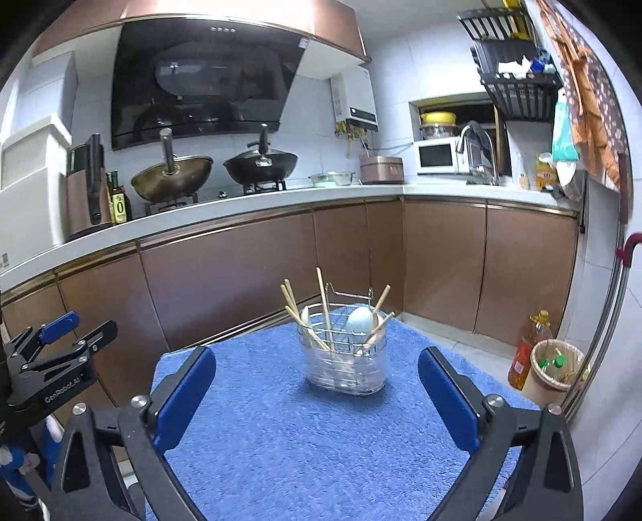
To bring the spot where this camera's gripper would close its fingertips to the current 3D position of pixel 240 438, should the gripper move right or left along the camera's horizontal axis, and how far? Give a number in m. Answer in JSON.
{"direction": "left", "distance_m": 0.118}

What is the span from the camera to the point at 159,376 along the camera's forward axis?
0.430 m

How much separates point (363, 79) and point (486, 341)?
74.65 inches

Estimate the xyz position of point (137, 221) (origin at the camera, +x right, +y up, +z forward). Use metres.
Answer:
(-0.434, 0.137, 0.465)

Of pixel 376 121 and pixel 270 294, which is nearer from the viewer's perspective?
pixel 270 294

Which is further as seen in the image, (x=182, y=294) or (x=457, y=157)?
(x=457, y=157)

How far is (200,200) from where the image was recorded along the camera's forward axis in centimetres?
106.4

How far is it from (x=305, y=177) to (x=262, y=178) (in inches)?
22.14

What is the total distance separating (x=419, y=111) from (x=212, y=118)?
147.4 centimetres

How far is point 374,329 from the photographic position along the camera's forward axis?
1.114ft

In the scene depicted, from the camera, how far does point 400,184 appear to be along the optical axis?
149.7cm

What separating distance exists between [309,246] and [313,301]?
205 mm

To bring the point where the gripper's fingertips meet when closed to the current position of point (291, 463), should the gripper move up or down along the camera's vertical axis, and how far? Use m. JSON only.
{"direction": "down", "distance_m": 0.213}

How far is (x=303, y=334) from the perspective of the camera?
0.383 metres

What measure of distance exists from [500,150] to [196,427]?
1.767m

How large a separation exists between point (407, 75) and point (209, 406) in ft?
7.052

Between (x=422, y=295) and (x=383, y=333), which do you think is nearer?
(x=383, y=333)

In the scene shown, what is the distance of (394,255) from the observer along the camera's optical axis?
3.948ft

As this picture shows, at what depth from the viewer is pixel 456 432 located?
69 millimetres

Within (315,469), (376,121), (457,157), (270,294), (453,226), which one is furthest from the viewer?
(376,121)

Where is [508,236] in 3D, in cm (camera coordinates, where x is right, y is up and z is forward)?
(80.4, 17.9, 80.2)

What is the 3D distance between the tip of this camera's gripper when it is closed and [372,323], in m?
0.225

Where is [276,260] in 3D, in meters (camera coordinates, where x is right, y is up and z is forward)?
(-0.130, 0.058, 0.765)

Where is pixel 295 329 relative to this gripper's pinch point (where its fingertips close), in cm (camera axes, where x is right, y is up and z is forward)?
(-5.8, -9.1, 48.5)

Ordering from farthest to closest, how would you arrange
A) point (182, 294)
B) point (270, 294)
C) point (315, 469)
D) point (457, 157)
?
1. point (457, 157)
2. point (270, 294)
3. point (182, 294)
4. point (315, 469)

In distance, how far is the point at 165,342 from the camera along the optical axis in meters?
0.570

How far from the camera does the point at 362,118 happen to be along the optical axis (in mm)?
1439
